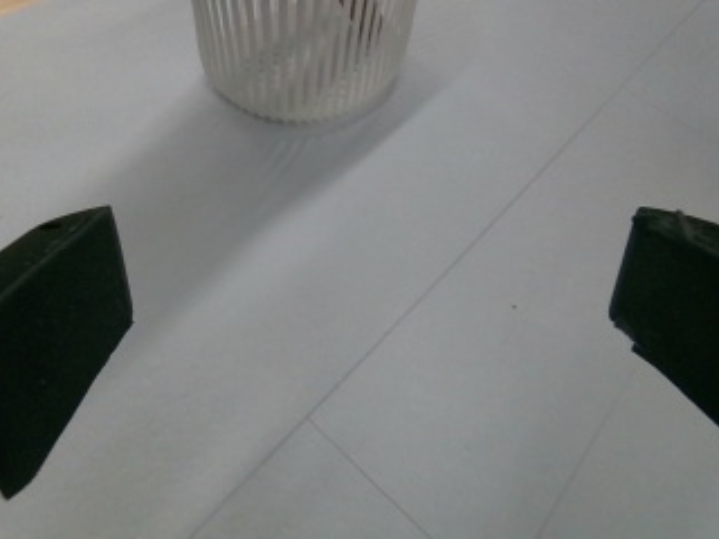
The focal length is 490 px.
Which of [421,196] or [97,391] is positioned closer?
[97,391]

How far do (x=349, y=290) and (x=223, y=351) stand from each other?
0.062 metres

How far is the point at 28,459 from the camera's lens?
0.202ft

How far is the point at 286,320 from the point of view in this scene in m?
0.212

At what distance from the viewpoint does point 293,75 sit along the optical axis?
0.244 metres

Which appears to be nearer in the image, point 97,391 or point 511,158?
point 97,391

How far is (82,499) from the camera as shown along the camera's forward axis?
0.544 feet

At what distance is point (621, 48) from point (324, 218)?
0.272 meters

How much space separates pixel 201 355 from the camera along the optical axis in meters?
0.198

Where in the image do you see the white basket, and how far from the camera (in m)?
(304, 57), 0.237 m

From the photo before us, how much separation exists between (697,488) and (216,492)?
191 millimetres

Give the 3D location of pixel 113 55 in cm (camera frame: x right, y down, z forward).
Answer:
(-14.6, -12.7, 28.2)

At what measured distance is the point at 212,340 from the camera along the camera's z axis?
0.202 meters

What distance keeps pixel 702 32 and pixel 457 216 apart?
29.5 cm

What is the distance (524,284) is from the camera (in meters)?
0.241

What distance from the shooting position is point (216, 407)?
7.44 inches

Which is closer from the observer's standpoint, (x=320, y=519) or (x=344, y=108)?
(x=320, y=519)

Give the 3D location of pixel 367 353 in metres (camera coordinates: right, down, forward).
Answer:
(0.003, 0.036, 0.210)
